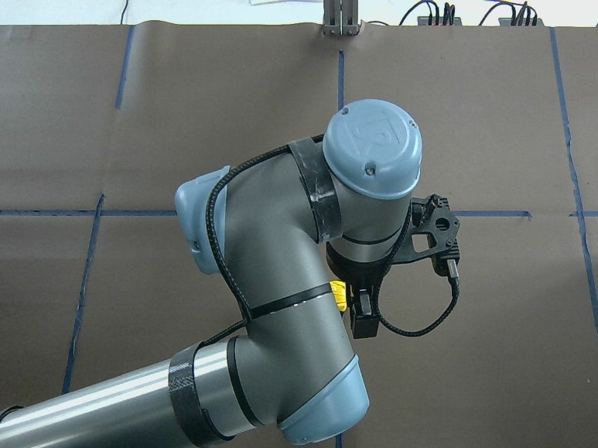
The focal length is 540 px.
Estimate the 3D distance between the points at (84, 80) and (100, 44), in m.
0.092
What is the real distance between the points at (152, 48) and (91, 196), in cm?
32.1
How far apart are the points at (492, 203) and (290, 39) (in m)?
0.496
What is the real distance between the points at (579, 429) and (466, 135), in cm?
51.7
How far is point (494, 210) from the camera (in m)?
0.899
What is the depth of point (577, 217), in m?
0.897
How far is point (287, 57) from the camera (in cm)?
102.0
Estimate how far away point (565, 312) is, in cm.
84.4
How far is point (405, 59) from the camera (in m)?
1.019
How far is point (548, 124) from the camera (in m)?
0.970
